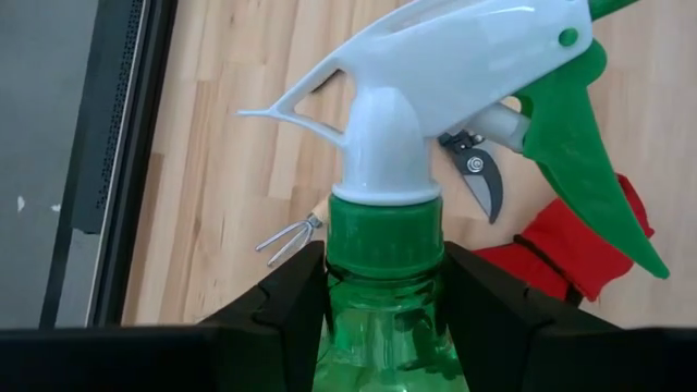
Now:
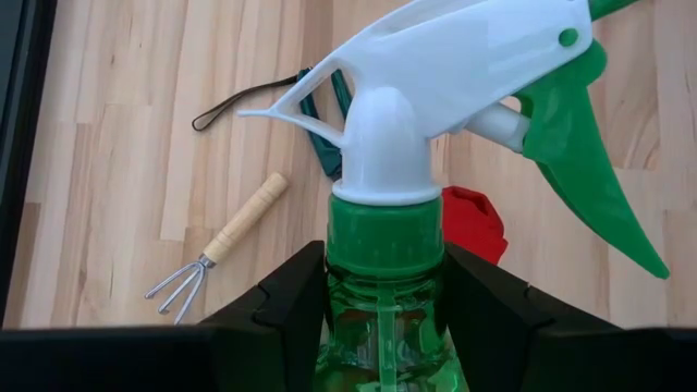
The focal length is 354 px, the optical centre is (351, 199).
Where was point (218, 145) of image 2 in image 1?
[329, 107]
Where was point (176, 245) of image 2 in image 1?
[283, 202]
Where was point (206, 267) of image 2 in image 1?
[314, 227]
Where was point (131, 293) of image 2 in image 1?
[239, 244]
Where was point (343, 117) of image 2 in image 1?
hidden
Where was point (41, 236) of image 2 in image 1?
[164, 184]
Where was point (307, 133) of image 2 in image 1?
hidden
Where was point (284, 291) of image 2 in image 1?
on the gripper
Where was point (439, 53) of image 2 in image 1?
moved
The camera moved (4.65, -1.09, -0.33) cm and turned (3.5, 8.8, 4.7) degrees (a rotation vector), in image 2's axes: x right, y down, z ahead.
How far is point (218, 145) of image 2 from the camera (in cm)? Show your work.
Same point in image 1: (329, 107)
Lens distortion: small
Without the rotation = (329, 107) rotated by (-3.5, -8.8, -4.7) degrees = (267, 132)
Disparity in x = 267 - 218 = 49 px
Pixels from centre = 267 - 351 = -84 px
Depth = (focal length × move right - pixels from centre × move ahead) / disparity = (354 × 4.65 - (-84) × (-0.33)) / 49 = (1646.1 - 27.72) / 49 = 1618.38 / 49 = 33.0 cm
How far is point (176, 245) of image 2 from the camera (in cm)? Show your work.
Same point in image 1: (283, 202)
Lens distortion: small
Without the rotation = (283, 202) rotated by (-3.5, -8.8, -4.7) degrees = (226, 232)
Disparity in x = 226 - 176 = 50 px
Pixels from centre = 226 - 351 = -125 px
Depth = (focal length × move right - pixels from centre × move ahead) / disparity = (354 × 4.65 - (-125) × (-0.33)) / 50 = (1646.1 - 41.25) / 50 = 1604.85 / 50 = 32.1 cm
